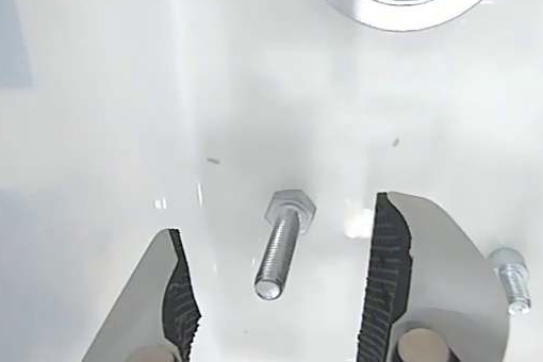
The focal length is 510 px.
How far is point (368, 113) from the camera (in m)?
0.140
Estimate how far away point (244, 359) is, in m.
0.201
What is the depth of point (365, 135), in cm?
14.4
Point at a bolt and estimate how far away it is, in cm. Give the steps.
Location: (516, 269)
Opposite edges: (501, 247), (527, 312)
Size in pixels = √((527 − 501)² + (312 − 247)²) = 70 px
Real size ≈ 2.2 cm
Depth = focal length × real size ÷ size in pixels = 510 × 2.2 ÷ 70 = 16.0 cm
